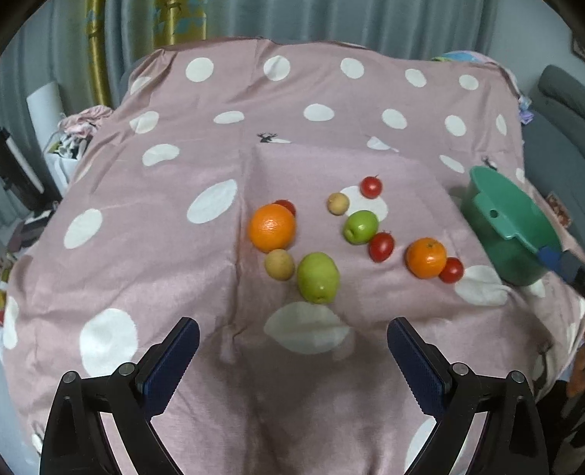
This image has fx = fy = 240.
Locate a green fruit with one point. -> (319, 277)
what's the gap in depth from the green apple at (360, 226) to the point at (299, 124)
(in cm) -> Roughly 22.9 centimetres
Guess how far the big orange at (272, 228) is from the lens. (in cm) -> Roughly 21.0 centimetres
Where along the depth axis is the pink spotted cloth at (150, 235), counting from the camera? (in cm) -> Roughly 23.2 centimetres
